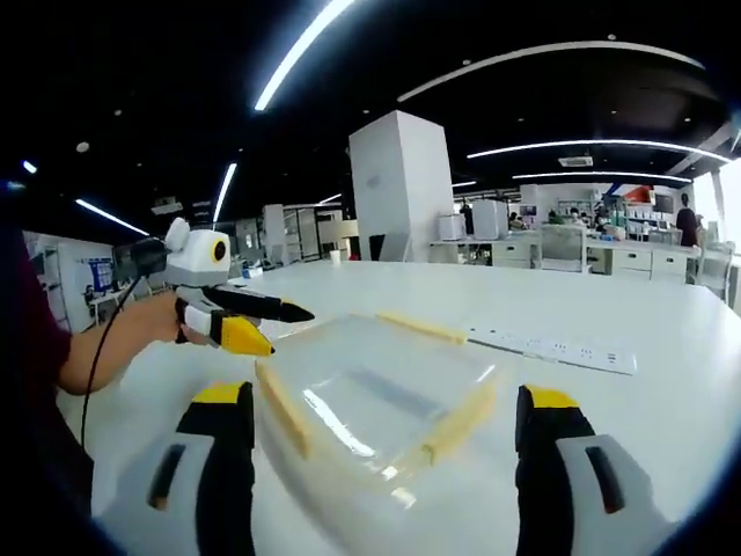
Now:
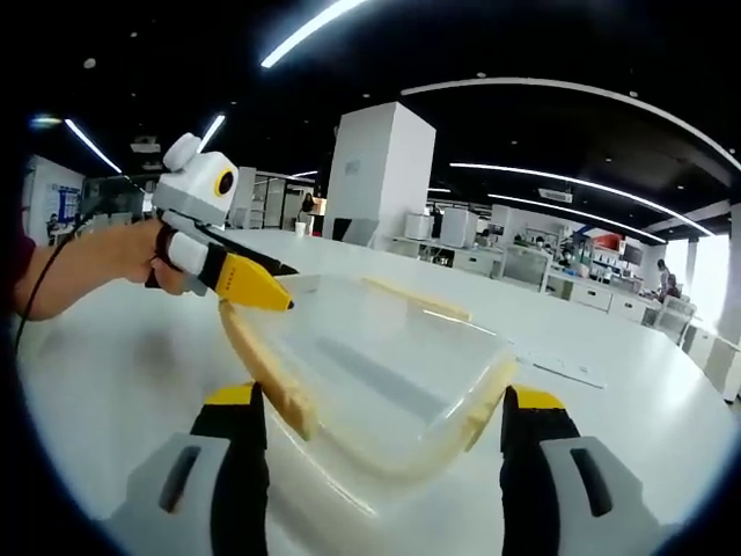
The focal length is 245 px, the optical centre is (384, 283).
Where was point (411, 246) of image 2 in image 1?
[449, 247]
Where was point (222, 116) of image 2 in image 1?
[234, 163]
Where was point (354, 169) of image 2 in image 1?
[376, 184]
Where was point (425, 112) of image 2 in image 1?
[427, 113]
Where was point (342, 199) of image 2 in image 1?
[371, 216]
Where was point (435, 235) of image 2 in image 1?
[470, 232]
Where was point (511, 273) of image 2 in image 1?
[550, 254]
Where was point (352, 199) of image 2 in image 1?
[381, 214]
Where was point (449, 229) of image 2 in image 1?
[481, 223]
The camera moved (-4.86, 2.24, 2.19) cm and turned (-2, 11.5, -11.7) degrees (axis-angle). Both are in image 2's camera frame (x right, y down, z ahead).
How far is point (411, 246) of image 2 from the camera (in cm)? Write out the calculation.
Same point in image 1: (449, 247)
Lens distortion: small
Without the rotation = (449, 247) rotated by (2, -11.5, 11.7) degrees = (405, 248)
Shift in x = 405 − 411 = -6 px, too small to triangulate
Estimated depth ≈ 342.0 cm
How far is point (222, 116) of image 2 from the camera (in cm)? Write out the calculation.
Same point in image 1: (234, 163)
Lens distortion: too large to triangulate
Estimated depth ≈ 278.1 cm
